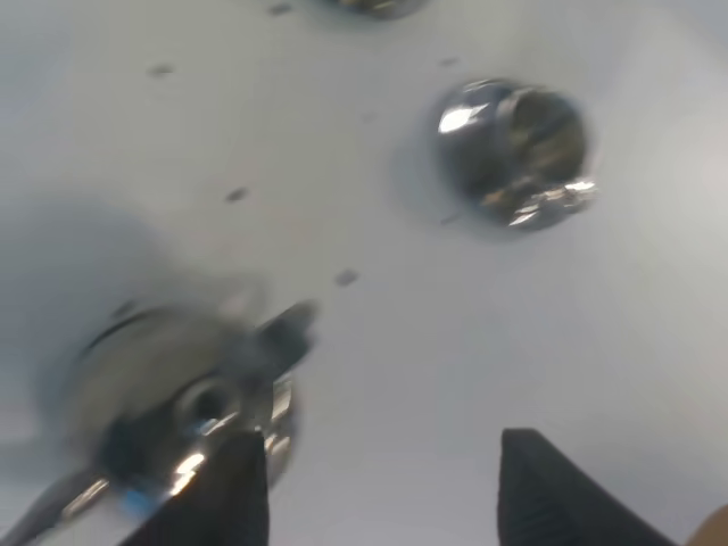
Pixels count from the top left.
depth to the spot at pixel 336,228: 383 mm
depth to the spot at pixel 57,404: 330 mm
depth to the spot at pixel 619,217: 449 mm
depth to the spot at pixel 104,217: 346 mm
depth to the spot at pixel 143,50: 368 mm
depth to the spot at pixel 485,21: 446 mm
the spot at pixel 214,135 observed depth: 371 mm
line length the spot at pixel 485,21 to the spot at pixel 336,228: 176 mm
